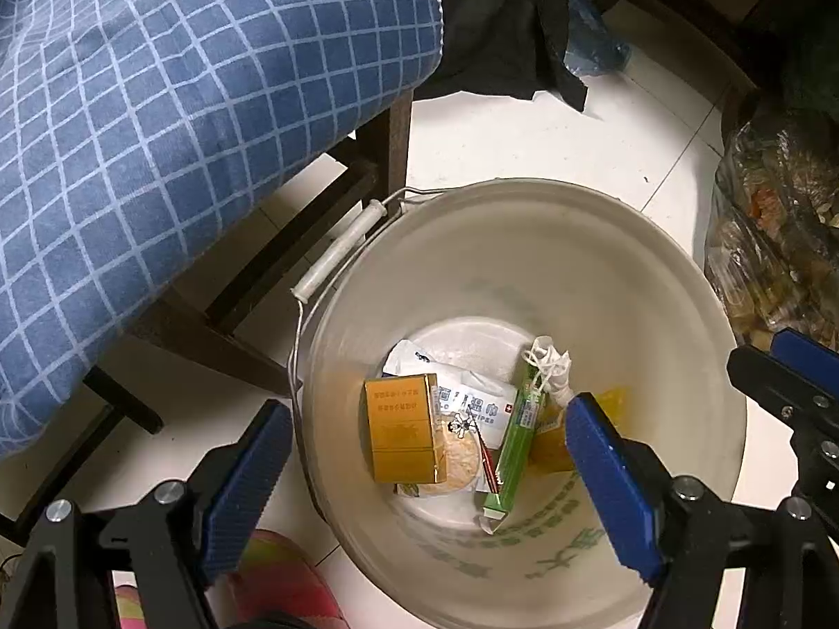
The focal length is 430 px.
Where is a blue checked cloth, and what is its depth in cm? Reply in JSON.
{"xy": [88, 100], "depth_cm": 8.4}
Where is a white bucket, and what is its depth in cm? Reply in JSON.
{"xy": [481, 269], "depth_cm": 32.4}
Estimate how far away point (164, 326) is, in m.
0.203
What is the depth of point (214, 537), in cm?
6.3
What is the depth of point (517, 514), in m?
0.368
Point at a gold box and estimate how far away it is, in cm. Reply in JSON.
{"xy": [404, 426], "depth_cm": 32.9}
